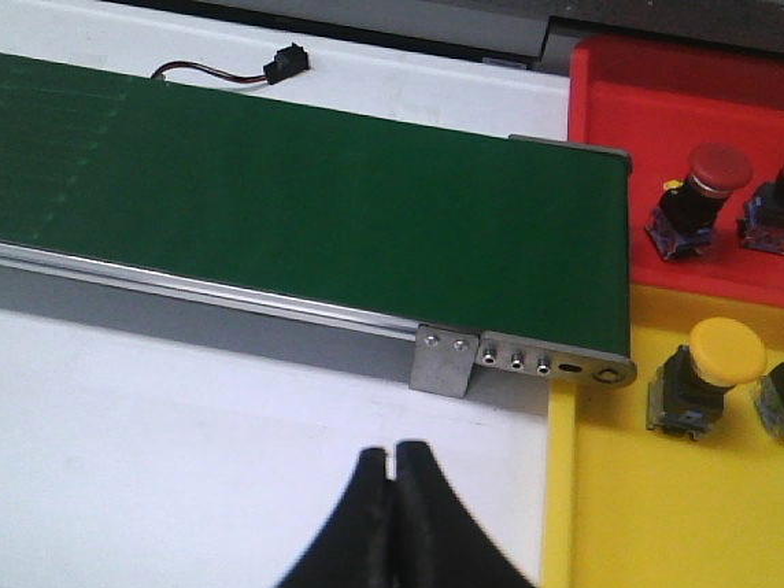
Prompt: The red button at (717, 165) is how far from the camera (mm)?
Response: It's 410 mm away.

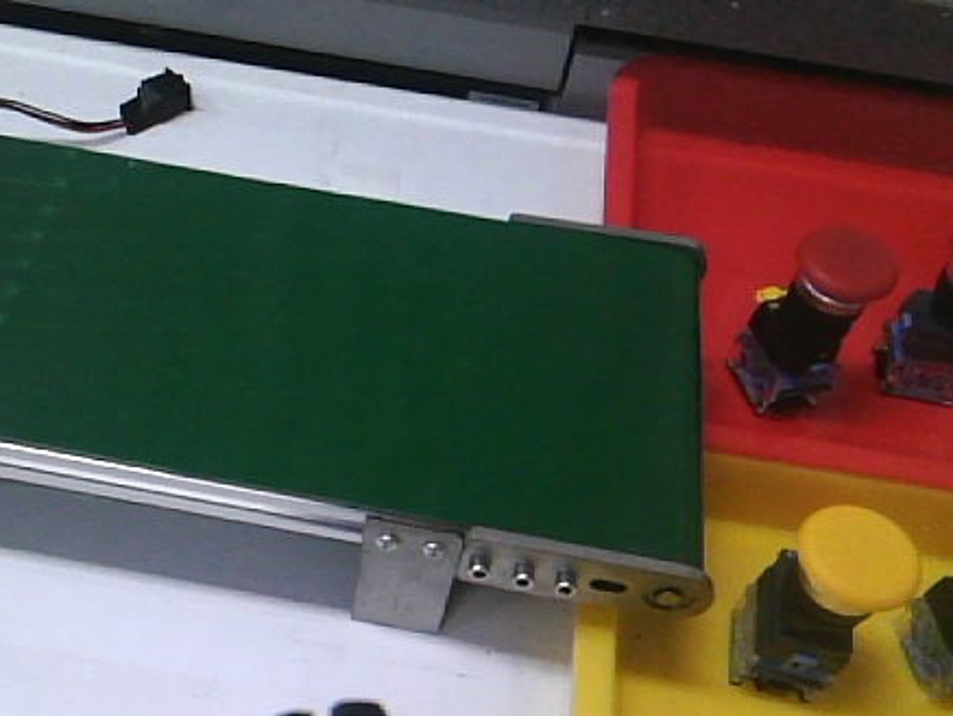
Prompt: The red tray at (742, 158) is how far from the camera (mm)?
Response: It's 564 mm away.

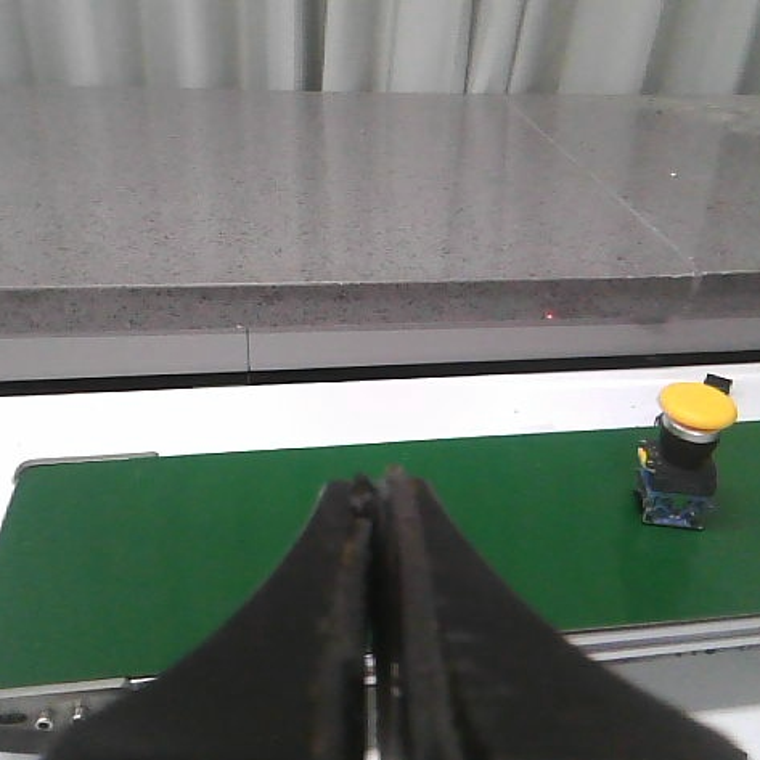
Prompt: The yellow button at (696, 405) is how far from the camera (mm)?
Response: It's 419 mm away.

